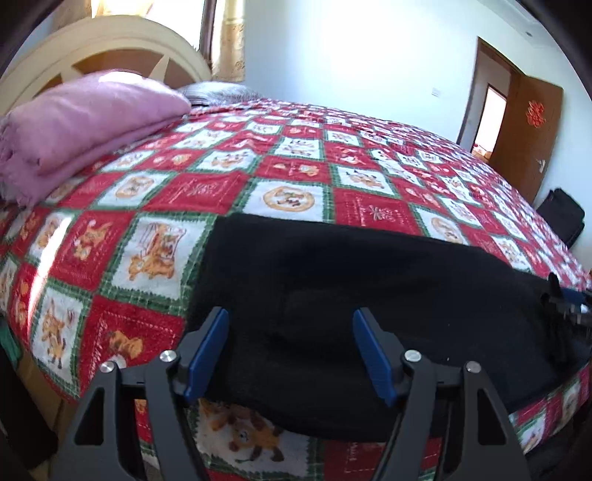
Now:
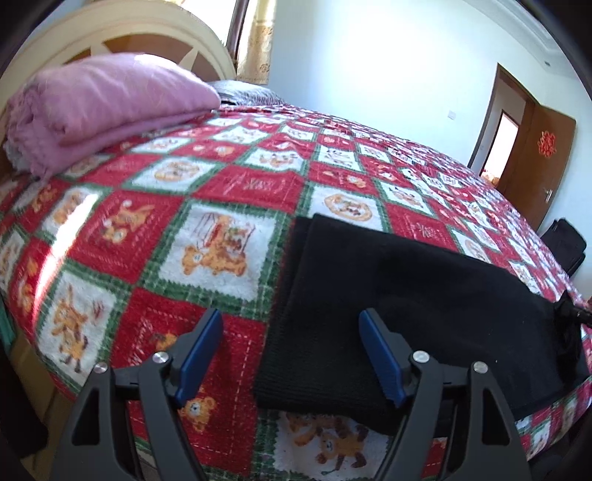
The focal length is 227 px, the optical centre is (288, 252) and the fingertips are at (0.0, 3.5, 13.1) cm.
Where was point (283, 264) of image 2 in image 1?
[201, 264]
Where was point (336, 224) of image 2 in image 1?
[251, 219]
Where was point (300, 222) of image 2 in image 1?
[218, 223]
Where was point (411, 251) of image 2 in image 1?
[338, 239]
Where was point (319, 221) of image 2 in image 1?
[235, 219]
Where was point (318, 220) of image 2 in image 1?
[233, 219]
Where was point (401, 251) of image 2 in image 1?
[323, 240]
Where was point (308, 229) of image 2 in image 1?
[223, 228]
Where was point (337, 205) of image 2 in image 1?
[277, 198]
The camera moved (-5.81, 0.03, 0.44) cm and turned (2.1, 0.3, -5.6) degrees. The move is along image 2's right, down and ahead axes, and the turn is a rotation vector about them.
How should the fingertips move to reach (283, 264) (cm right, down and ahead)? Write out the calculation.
In image 1: (201, 264)
Lens distortion: small
With the camera's turn undone = (201, 264) rotated by (-2.1, -0.3, 5.6) degrees = (198, 264)
Disparity in x = 198 - 283 = -85 px
Pixels from centre = 198 - 288 = -90 px
Depth = (focal length * move right - pixels from centre * move ahead) / disparity = (227 * (-5.81) - (-90) * 0.44) / (-85) = (-1318.87 - (-39.6)) / (-85) = -1279.27 / (-85) = 15.1 cm
Right of the camera = (x - centre x) * depth / focal length = (283 - 288) * 15.1 / 227 = -0.3 cm
Down from the camera = (y - centre y) * depth / focal length = (264 - 252) * 15.1 / 227 = 0.8 cm
From the fingertips = (right, down, depth) - fingertips = (-0.3, 0.8, 15.1) - (0.0, 3.5, 13.1) = (-0.3, -2.7, 2.0) cm
Would the fingertips close on that exact spot? no
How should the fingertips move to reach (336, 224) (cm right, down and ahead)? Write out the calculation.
In image 1: (251, 219)
Lens distortion: small
With the camera's turn undone = (251, 219) rotated by (-2.1, -0.3, 5.6) degrees = (253, 224)
Disparity in x = 253 - 336 = -83 px
Pixels from centre = 253 - 288 = -35 px
Depth = (focal length * move right - pixels from centre * move ahead) / disparity = (227 * (-5.81) - (-35) * 0.44) / (-83) = (-1318.87 - (-15.4)) / (-83) = -1303.47 / (-83) = 15.7 cm
Right of the camera = (x - centre x) * depth / focal length = (336 - 288) * 15.7 / 227 = 3.3 cm
Down from the camera = (y - centre y) * depth / focal length = (224 - 252) * 15.7 / 227 = -1.9 cm
From the fingertips = (right, down, depth) - fingertips = (3.3, -1.9, 15.7) - (0.0, 3.5, 13.1) = (3.3, -5.4, 2.6) cm
Would the fingertips close on that exact spot? no
